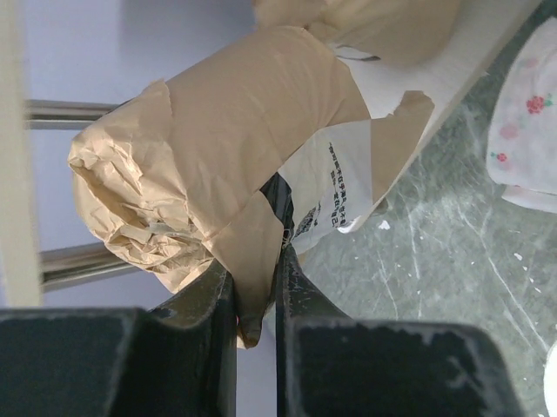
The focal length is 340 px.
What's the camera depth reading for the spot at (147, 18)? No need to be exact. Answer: 15 inches.
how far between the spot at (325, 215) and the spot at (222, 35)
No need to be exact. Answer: 15 inches.
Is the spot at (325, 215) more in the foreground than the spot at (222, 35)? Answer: Yes.
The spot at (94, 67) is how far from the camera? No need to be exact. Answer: 16 inches.
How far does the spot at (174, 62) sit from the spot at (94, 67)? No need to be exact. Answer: 4 inches.
